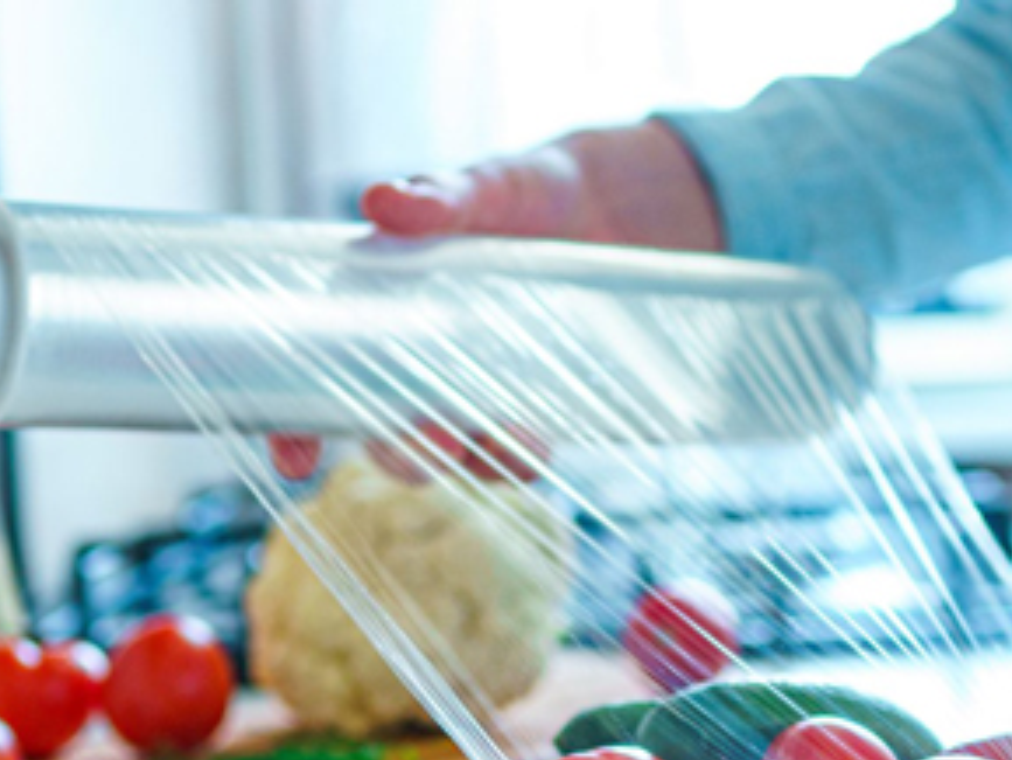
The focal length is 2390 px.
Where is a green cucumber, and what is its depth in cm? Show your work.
Position in the image: (765, 719)
Opposite edges: (642, 730), (926, 726)
Size in the image = √((926 - 642)² + (730 - 726)²) = 284 px
Real size ≈ 9.0 cm
Depth = focal length × real size / size in the image = 2390 × 9.0 / 284 = 75.7 cm
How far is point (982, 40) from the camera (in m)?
1.066
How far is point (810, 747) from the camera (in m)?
0.741
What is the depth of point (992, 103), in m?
1.054
